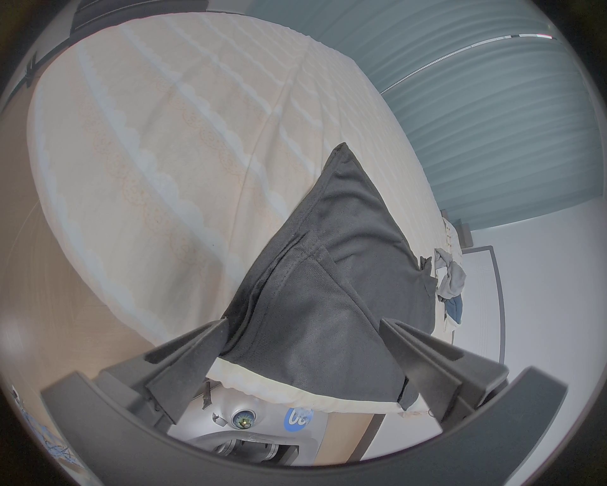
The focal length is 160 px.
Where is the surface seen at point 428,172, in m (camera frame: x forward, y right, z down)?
(1.254, 1.215, -0.675)

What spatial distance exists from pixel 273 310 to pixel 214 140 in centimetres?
15.8

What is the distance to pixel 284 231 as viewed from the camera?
0.502 ft

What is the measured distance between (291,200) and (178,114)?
141 millimetres

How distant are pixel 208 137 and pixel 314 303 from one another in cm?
18.4

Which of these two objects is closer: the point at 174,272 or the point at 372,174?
the point at 174,272

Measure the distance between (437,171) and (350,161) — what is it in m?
1.63

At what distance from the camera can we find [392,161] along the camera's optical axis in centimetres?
44.6

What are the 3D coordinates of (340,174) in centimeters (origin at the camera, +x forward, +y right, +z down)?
(21.9, 5.4, -9.6)

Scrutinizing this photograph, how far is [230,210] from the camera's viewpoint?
126 millimetres

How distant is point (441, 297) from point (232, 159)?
35.30 inches

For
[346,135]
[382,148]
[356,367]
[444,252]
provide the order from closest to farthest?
[356,367]
[346,135]
[382,148]
[444,252]

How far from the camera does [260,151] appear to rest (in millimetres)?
147

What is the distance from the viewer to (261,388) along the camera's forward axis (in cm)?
11.6

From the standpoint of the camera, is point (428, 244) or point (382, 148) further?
point (428, 244)

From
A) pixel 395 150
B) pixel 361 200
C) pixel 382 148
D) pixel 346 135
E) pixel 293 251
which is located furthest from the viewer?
pixel 395 150

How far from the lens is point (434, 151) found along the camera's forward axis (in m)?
1.08

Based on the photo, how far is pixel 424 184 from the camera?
85.5 cm

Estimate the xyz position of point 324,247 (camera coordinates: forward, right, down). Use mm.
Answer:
(173, 24, 5)

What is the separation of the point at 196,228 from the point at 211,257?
0.077 ft

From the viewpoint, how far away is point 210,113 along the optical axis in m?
0.12

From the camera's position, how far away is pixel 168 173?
0.10 meters
